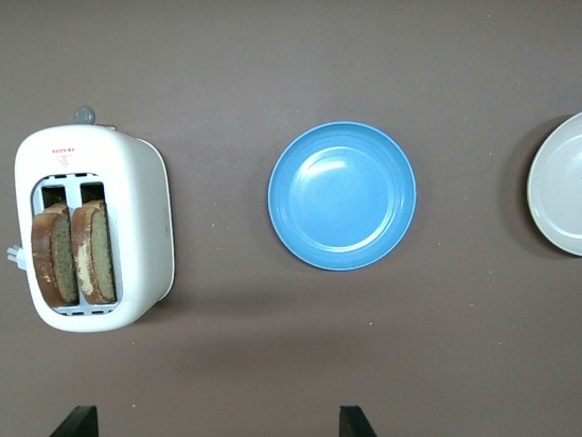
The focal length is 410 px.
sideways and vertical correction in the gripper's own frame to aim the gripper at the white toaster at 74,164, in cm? 16.3 cm to the left, then 13.5 cm up.
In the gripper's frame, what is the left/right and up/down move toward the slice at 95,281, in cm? 13.4 cm to the left, then 2.0 cm up.
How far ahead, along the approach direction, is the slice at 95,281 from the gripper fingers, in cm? 23.1 cm.
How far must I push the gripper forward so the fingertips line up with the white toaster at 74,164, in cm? 26.0 cm.
